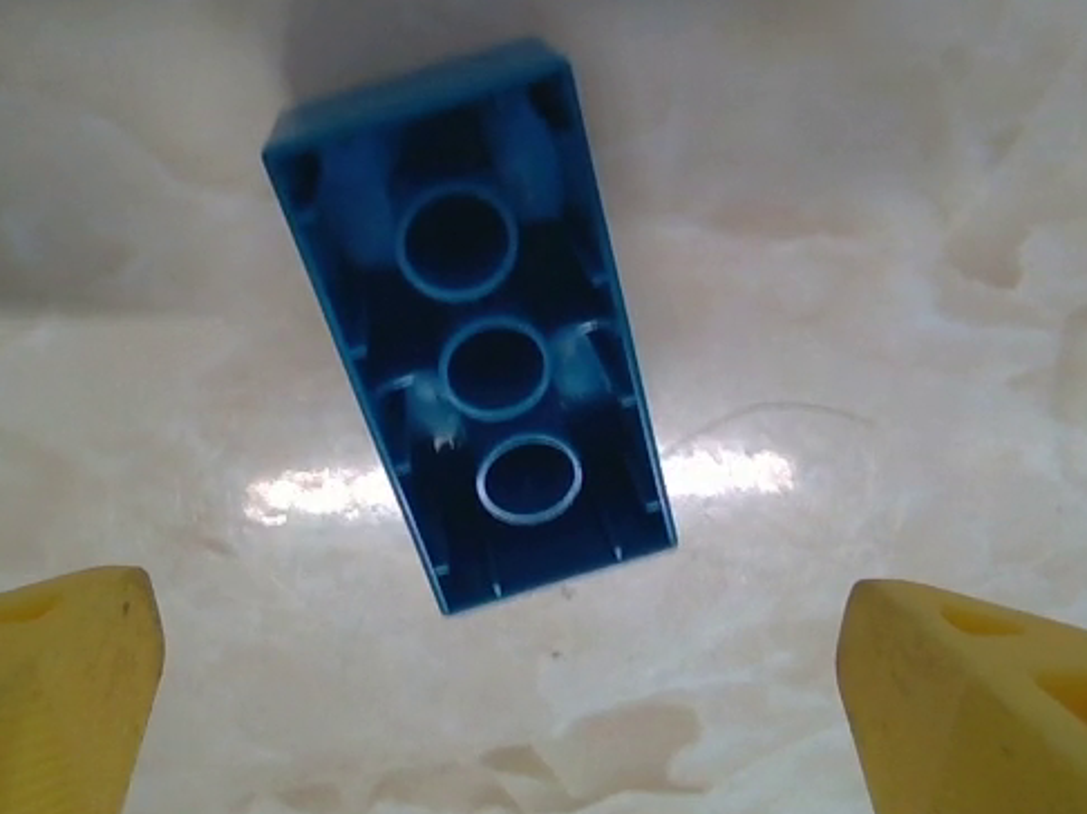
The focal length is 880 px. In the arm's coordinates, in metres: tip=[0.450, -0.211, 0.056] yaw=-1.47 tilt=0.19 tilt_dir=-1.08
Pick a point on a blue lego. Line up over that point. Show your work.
Blue lego: at (475, 358)
Going straight down, the gripper lands at: (475, 509)
Error right in the image: about 0.000 m
Error up in the image: about 0.020 m
Image right, in the arm's axes = (cos(yaw), sin(yaw)) = (cos(-1.47), sin(-1.47)) = (0.101, -0.995)
Image up, in the arm's axes = (-sin(yaw), cos(yaw)) = (0.995, 0.101)
Move = error right * image right + error up * image up = 0.000 * (0.101, -0.995) + 0.020 * (0.995, 0.101) = (0.020, 0.002) m
Target = tip + move = (0.450, -0.211) + (0.020, 0.002) = (0.470, -0.209) m
Distance to move = sqrt(0.020^2 + 0.002^2) = 0.02010 m
Lined up to begin with (within 0.02 m)? 0.02010 >= 0.02, so no
